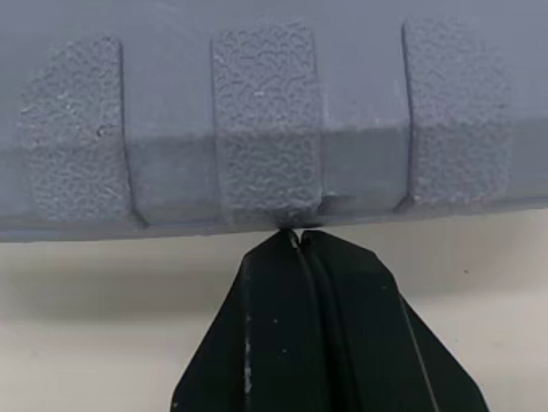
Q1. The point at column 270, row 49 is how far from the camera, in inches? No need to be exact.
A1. about 3in

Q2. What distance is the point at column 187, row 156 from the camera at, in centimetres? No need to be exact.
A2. about 8cm

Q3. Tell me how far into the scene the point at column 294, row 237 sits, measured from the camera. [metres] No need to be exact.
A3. about 0.08m

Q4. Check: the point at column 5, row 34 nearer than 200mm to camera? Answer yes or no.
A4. yes

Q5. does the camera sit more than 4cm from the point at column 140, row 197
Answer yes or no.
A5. yes

